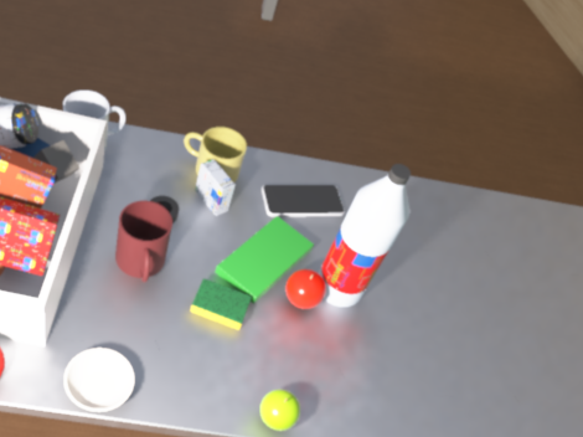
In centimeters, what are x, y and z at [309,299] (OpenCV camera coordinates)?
(3.0, 13.8, 125.6)

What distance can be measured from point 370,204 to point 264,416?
0.362 m

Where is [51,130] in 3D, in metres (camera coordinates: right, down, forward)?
(-0.437, -0.160, 1.311)

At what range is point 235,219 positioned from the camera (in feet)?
4.552

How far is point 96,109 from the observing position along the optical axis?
1389 millimetres

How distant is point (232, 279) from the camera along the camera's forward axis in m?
1.277

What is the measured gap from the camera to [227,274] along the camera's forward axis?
1278 millimetres

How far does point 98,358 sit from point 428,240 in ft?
2.276

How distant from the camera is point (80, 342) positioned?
114.7 centimetres

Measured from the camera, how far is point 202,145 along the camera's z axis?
1380 mm

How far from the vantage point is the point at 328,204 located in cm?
146.0

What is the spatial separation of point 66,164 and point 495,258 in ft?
2.771

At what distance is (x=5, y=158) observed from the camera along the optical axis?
43.59 inches

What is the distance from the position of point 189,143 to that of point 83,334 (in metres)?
0.453
